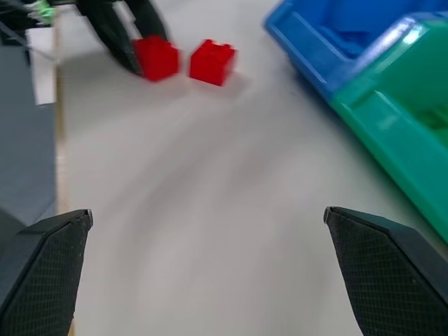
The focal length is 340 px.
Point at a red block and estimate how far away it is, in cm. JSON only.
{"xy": [211, 63], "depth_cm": 27.2}
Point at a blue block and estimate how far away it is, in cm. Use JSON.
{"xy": [339, 50], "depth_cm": 24.5}
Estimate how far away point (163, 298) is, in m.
0.172
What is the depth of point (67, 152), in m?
0.230
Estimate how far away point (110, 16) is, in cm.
26.1
